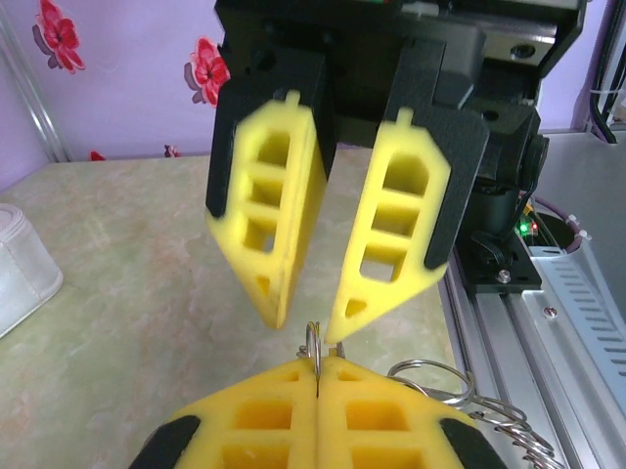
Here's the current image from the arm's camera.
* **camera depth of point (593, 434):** 252 mm.
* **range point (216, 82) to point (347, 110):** 636 mm.
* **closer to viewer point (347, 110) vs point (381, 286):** Point (381, 286).
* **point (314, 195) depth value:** 123 mm.
